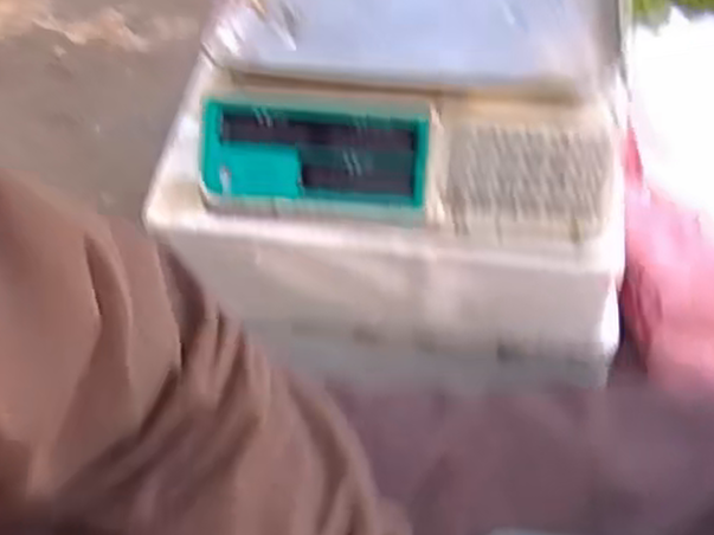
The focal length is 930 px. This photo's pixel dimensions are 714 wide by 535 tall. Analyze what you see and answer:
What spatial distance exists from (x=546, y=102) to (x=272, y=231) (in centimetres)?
24.0

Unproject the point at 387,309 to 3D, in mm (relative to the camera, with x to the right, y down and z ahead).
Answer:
(27, 37, 815)

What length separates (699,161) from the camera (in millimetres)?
864

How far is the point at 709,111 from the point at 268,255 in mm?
430

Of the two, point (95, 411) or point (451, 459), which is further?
point (451, 459)

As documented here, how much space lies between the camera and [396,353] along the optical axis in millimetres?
869

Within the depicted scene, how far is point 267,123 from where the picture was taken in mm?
743

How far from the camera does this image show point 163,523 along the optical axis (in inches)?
13.11

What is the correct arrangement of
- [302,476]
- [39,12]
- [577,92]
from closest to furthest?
[302,476], [577,92], [39,12]

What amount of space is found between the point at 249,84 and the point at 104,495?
1.512 ft

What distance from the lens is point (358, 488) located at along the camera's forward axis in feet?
1.216

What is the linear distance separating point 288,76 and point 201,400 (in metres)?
0.441

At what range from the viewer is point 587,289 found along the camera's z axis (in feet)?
2.485

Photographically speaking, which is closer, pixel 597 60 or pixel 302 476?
pixel 302 476

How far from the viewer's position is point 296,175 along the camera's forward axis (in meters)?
0.750

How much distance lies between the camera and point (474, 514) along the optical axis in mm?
570

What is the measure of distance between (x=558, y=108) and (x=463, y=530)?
32.6 centimetres

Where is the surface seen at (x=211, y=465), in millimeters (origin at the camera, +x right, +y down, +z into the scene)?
(-52, 71, 335)

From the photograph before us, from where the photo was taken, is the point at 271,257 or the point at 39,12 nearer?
the point at 271,257

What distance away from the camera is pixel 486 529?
572 millimetres

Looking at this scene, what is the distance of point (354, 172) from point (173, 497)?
0.434m

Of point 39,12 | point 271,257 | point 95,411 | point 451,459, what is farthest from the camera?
point 39,12

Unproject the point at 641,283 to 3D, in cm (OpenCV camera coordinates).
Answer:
(27.2, 1.5, 89.3)
